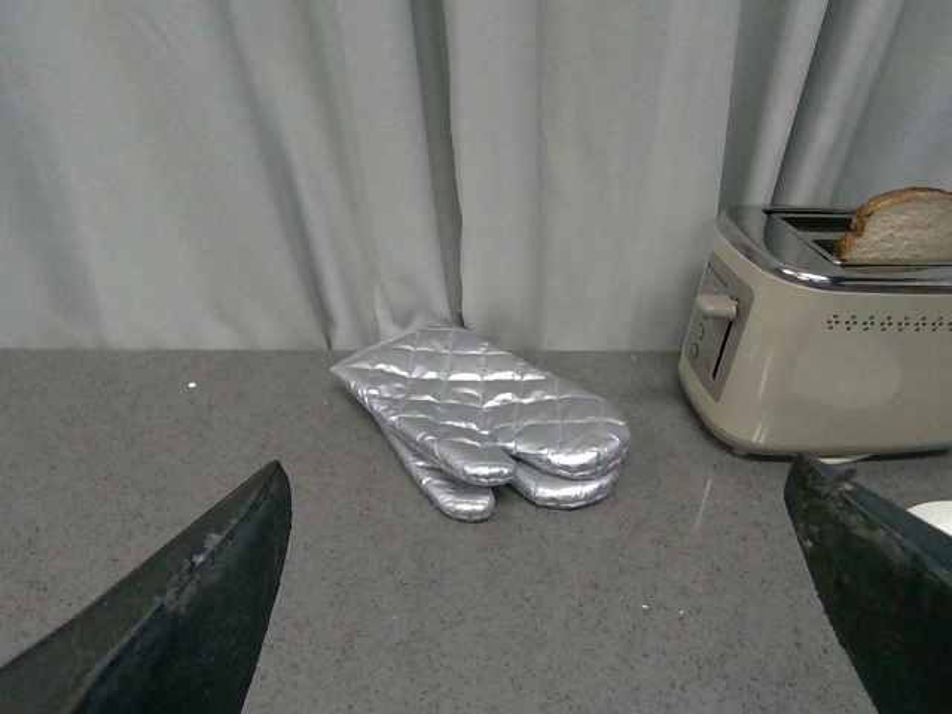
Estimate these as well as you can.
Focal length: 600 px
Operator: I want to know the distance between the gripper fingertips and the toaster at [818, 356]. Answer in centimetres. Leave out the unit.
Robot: 44.6
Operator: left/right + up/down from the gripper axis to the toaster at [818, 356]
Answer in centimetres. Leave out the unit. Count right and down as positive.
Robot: (26.0, 15.8)
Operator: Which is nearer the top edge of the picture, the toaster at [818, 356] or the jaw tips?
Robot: the toaster at [818, 356]
